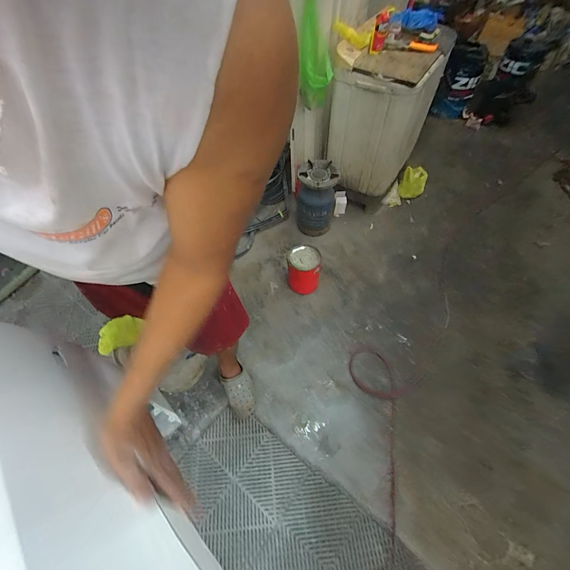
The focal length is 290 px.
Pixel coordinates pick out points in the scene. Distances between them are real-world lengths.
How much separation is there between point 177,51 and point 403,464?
1.350 m

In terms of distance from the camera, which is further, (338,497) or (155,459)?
(338,497)

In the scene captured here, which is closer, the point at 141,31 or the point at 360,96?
the point at 141,31

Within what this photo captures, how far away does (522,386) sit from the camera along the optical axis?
125.7 cm

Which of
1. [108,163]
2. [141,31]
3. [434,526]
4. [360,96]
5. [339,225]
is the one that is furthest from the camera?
[339,225]

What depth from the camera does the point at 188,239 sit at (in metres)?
0.320

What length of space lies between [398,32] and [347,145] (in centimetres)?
49.3

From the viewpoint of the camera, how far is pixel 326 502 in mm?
1021

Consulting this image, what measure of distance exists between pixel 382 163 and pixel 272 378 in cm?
119.6

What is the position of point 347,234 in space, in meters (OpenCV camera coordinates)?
(0.381, -0.304, 1.762)

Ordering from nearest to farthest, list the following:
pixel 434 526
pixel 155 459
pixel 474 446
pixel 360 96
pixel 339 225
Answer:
pixel 155 459 < pixel 434 526 < pixel 474 446 < pixel 360 96 < pixel 339 225

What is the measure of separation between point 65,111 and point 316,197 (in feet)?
4.794

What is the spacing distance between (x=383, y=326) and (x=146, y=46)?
4.658 feet

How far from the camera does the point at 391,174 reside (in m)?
1.609

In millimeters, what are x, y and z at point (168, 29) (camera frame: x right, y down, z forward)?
(-62, -136, 155)

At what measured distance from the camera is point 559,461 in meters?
1.107

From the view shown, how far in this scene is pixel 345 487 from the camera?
1052 millimetres

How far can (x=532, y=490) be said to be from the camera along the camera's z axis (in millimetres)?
1050

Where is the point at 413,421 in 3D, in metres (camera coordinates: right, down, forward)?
(0.521, 0.553, 1.180)

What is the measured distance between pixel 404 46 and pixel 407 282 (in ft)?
3.663

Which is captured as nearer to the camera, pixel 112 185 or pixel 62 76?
pixel 62 76

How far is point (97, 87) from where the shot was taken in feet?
0.561

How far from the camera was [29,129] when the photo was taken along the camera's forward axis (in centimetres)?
17.3
